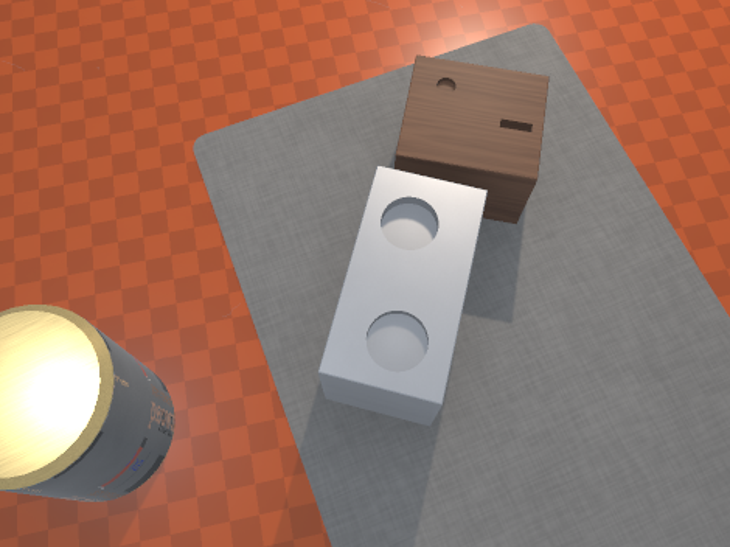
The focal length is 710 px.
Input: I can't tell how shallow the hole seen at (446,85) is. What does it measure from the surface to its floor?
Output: Approx. 0.3 centimetres.
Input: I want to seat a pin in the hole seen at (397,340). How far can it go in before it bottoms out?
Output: Approx. 0.5 centimetres.
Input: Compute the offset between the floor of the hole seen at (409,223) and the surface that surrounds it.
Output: Approx. 0.8 centimetres.
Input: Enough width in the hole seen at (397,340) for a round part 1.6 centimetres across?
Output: Yes.
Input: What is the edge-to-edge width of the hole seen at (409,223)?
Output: Approx. 2.9 centimetres.
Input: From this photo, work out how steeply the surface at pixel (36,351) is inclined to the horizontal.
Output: Approx. 0 degrees.
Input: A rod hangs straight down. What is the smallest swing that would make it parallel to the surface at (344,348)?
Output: Approx. 90 degrees.
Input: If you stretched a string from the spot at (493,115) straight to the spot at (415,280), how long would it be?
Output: Approx. 11.0 centimetres.
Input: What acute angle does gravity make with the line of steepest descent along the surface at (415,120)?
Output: Approx. 90 degrees.
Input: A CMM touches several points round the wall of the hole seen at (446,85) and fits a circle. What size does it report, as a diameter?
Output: Approx. 1.1 centimetres.
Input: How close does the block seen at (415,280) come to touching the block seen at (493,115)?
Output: Approx. 1.3 centimetres.
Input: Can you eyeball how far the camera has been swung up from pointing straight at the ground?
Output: Approx. 20 degrees.
